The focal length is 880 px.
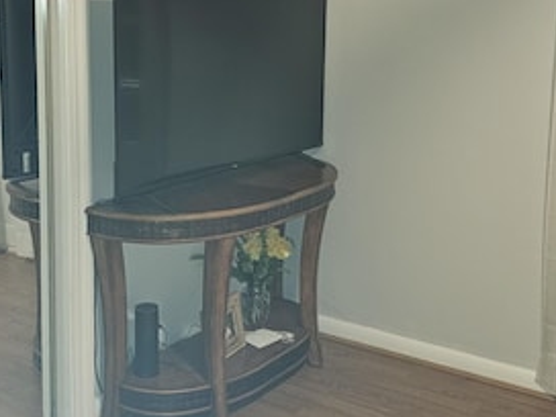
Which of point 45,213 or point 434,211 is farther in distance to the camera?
point 434,211

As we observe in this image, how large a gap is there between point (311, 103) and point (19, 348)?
151cm

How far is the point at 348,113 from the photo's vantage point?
3.83 metres

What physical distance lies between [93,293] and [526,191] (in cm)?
168

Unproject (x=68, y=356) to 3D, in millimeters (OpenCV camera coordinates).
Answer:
(-720, 507, 3023)

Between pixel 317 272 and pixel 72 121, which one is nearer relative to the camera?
pixel 72 121

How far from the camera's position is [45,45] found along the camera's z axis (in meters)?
2.80

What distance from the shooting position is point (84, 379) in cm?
307

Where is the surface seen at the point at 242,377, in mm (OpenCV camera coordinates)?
(-136, 606, 3275)

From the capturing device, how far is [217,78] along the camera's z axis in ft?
10.2

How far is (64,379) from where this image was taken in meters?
3.05

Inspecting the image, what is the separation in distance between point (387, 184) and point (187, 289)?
948 millimetres

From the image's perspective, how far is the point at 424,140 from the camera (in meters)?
3.68

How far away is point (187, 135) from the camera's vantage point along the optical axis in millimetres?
3038

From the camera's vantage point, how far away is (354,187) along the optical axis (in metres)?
3.89

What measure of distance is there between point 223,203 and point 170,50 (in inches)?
21.5

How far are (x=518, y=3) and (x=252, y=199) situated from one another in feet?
4.15

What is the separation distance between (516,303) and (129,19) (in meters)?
1.90

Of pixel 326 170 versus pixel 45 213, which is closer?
pixel 45 213

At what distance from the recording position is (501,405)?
138 inches

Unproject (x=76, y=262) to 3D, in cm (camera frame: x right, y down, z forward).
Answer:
(-68, 18, 296)
